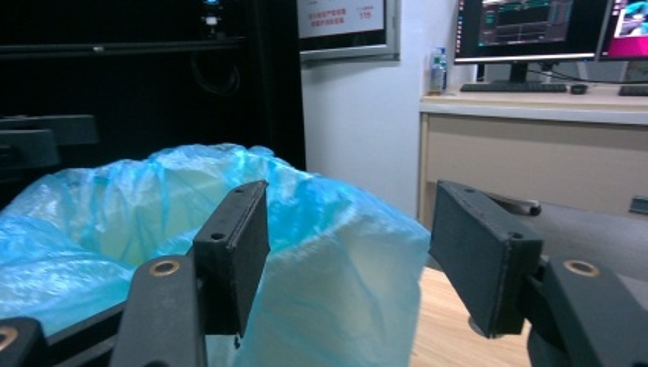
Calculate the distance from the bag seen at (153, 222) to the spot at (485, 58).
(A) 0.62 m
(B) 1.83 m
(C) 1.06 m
B
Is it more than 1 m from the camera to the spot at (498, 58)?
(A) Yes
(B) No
A
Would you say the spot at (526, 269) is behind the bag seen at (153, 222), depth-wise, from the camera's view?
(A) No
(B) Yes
A
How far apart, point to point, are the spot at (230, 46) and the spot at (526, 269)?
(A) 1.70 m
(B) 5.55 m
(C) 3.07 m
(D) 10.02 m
A
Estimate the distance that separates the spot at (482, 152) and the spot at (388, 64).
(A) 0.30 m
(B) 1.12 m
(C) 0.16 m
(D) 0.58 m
D
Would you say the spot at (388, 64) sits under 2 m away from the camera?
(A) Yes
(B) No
A
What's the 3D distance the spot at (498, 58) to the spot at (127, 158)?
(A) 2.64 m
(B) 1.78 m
B
